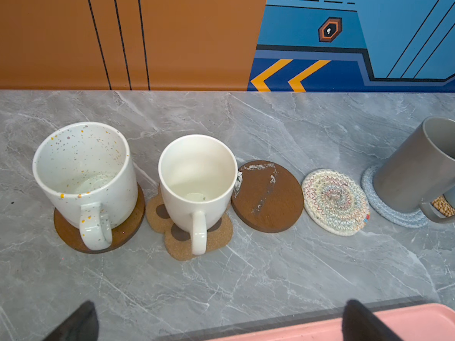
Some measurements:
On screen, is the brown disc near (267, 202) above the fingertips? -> yes
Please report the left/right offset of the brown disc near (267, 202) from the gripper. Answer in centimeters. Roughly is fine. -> 7 centimeters right
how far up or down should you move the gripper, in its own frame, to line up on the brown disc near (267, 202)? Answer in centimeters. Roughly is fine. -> 12 centimeters down
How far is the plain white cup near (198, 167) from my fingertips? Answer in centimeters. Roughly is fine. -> 23 centimeters
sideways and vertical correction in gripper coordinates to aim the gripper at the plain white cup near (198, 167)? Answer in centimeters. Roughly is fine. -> 2 centimeters left, 5 centimeters down
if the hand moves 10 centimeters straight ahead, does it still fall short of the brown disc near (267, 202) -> yes
